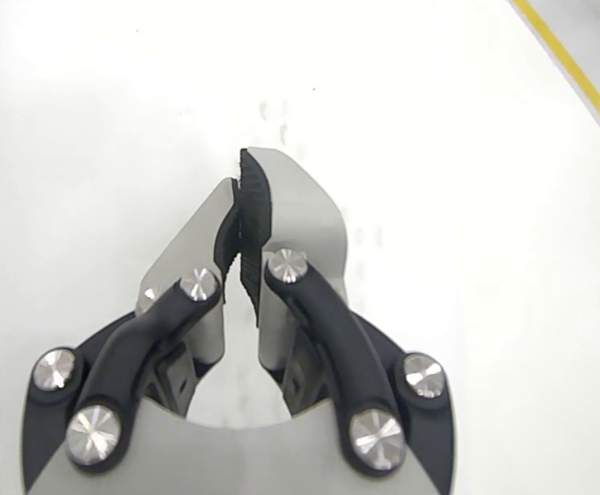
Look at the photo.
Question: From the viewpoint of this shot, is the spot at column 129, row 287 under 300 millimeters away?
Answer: yes

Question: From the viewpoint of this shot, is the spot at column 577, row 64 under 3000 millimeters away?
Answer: yes

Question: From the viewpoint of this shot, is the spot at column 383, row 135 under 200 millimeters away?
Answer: no

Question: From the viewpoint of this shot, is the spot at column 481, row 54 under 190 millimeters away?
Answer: no

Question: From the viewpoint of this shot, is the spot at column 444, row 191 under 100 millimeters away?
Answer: no

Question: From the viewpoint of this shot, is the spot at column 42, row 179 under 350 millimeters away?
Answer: yes

